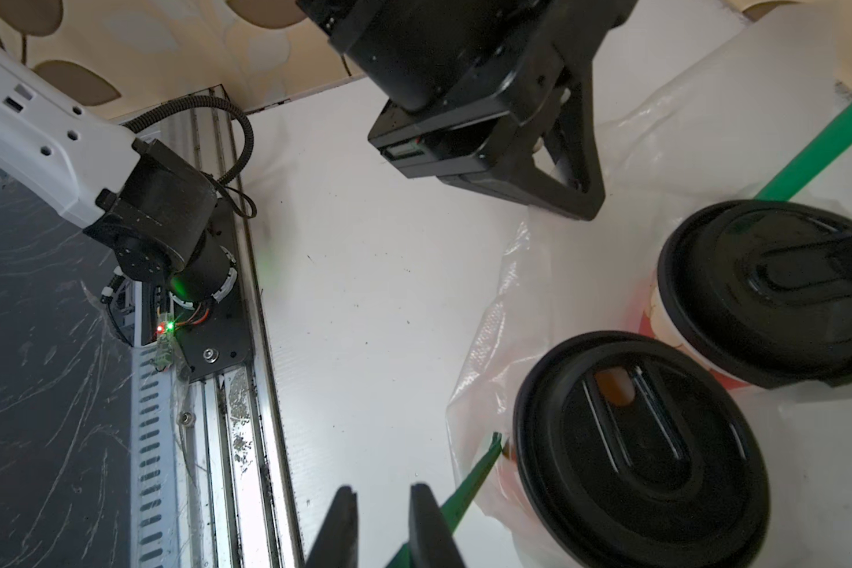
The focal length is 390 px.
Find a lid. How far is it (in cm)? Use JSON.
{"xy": [638, 452], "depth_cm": 14.6}
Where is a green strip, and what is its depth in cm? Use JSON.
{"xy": [830, 141], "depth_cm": 16.9}
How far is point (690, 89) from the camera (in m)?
0.177
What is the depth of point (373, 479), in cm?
31.6
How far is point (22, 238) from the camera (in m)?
0.474
